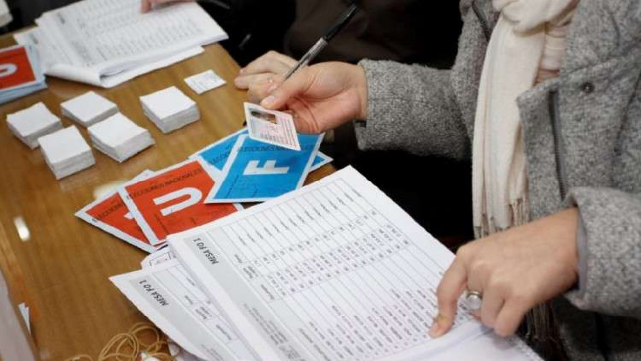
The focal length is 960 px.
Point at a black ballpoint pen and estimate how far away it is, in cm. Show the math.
Location: (324, 40)
Endpoints: (284, 81), (357, 6)
Size in the image = √((357 − 284)² + (81 − 6)²) = 105 px
True size ≈ 13.2 cm
Depth = focal length × true size / size in the image = 960 × 13.2 / 105 = 120.7 cm
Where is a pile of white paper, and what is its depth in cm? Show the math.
Location: (119, 137)
Endpoints: (87, 129), (154, 142)
Size in the image = √((154 − 87)² + (142 − 129)²) = 68 px
True size ≈ 8.6 cm
Depth = focal length × true size / size in the image = 960 × 8.6 / 68 = 121.4 cm
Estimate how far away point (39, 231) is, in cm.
111.3
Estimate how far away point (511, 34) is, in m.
1.08
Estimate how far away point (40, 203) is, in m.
1.15
